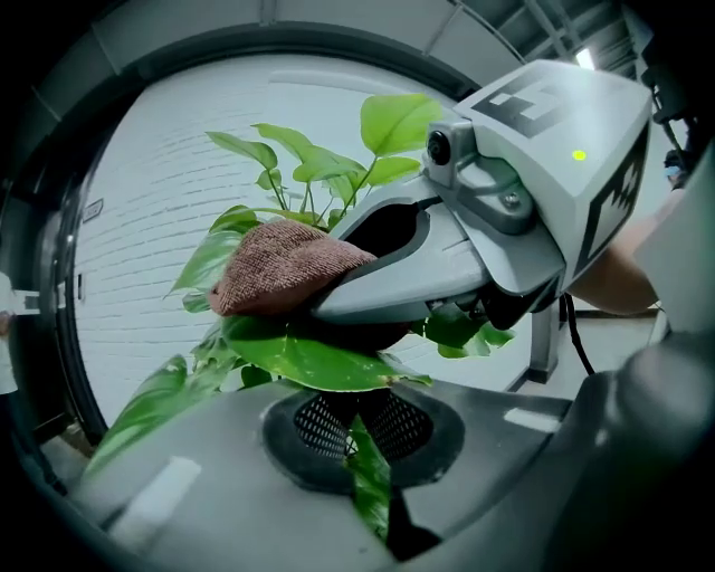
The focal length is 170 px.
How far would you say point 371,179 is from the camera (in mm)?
346

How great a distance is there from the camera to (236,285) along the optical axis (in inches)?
3.20

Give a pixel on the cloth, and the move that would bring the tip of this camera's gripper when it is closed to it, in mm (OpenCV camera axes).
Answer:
(285,266), offset (-50, -63, -17)

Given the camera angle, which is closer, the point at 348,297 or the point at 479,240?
the point at 479,240

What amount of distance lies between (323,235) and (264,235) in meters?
0.04

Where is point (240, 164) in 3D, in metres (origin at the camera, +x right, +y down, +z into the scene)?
(-0.526, -0.532, 0.568)

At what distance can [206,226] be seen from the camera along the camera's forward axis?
0.52 metres

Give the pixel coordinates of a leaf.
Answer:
(320,360)

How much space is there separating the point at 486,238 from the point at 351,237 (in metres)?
0.09

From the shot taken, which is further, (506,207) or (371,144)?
(371,144)

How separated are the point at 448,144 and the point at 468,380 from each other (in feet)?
4.38

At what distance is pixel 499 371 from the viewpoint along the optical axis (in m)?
1.09

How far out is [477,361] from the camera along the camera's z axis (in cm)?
96.9

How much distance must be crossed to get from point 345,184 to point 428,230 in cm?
30.5

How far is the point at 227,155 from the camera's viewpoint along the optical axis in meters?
0.55

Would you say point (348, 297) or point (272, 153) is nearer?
point (348, 297)

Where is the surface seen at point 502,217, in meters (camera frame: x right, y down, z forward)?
(0.070, -0.032, 0.064)

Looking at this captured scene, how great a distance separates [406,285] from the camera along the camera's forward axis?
0.295 ft

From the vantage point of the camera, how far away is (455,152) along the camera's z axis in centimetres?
7.3
